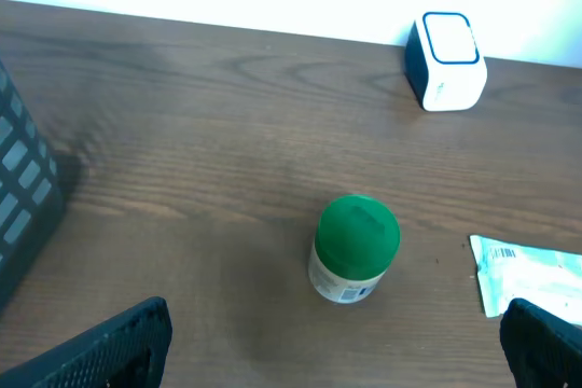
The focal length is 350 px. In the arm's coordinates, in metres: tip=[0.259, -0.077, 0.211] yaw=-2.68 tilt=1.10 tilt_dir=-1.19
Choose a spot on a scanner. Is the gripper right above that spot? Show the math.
Scanner: pixel (449, 74)
Going straight down, the gripper lands: below the picture
Error right in the picture ≈ 0.176 m
Error up in the picture ≈ 0.368 m
Picture right, in the arm's axes = (cos(yaw), sin(yaw)) = (cos(-2.68), sin(-2.68)) = (-0.895, -0.445)
Picture up, in the arm's axes = (-sin(yaw), cos(yaw)) = (0.445, -0.895)
Move = error right × picture right + error up × picture up = 0.176 × (-0.895, -0.445) + 0.368 × (0.445, -0.895) = (0.006, -0.408) m
New position = tip + move = (0.259, -0.077) + (0.006, -0.408) = (0.265, -0.485) m
Length of the move = √(0.006² + (-0.408)²) = 0.408 m
Lined up (within 0.02 m)? 0.408 ≥ 0.02, so no
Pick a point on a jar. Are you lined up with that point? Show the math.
Jar: pixel (354, 248)
Going straight down, the gripper lands: below the picture
Error right in the picture ≈ 0.038 m
Error up in the picture ≈ 0.094 m
Picture right, in the arm's axes = (cos(yaw), sin(yaw)) = (cos(-2.68), sin(-2.68)) = (-0.895, -0.445)
Picture up, in the arm's axes = (-sin(yaw), cos(yaw)) = (0.445, -0.895)
Move = error right × picture right + error up × picture up = 0.038 × (-0.895, -0.445) + 0.094 × (0.445, -0.895) = (0.008, -0.101) m
New position = tip + move = (0.259, -0.077) + (0.008, -0.101) = (0.267, -0.178) m
Length of the move = √(0.008² + (-0.101)²) = 0.101 m
Lined up (within 0.02 m)? 0.101 ≥ 0.02, so no
